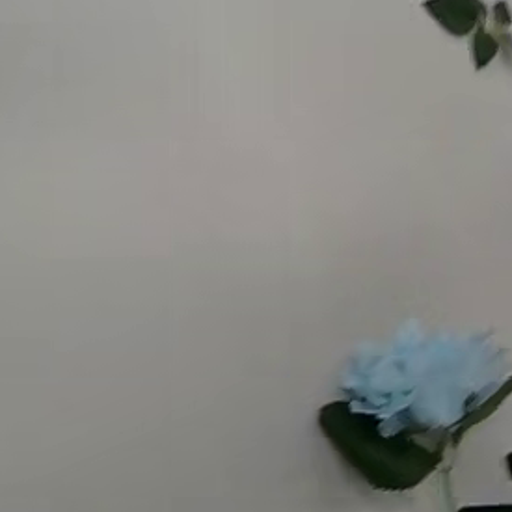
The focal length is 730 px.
(1) so where's the hydrangea relative to the camera? x, y, z please, in centimeters, axes x right, y down, z forward.
Solution: (11.7, 8.6, 53.0)
(2) From the gripper camera's point of view, where exactly is the broad green leaf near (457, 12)? Please answer with x, y, z in centimeters using the axes x right, y down, z forward.
Solution: (21.9, -27.0, 79.4)
